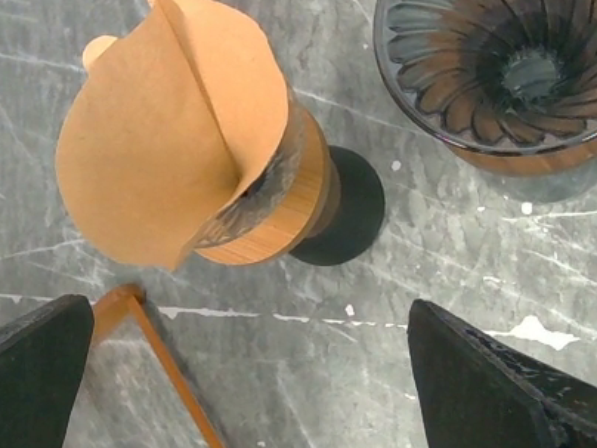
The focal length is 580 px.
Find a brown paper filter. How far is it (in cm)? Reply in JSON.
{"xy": [178, 114], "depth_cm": 27.3}
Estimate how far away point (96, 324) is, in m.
0.503
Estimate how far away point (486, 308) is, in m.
0.390
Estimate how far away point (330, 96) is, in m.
0.454
